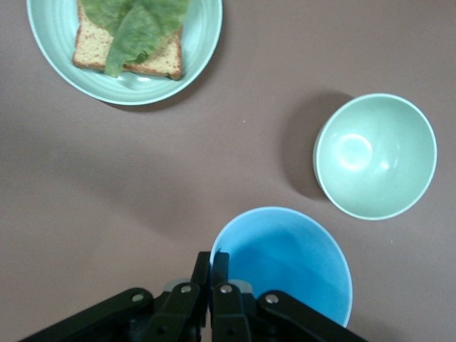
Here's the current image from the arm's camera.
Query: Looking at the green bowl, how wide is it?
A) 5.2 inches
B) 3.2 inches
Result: A) 5.2 inches
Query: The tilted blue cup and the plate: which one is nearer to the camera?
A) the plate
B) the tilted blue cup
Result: B) the tilted blue cup
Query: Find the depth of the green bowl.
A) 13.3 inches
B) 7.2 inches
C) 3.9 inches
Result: A) 13.3 inches
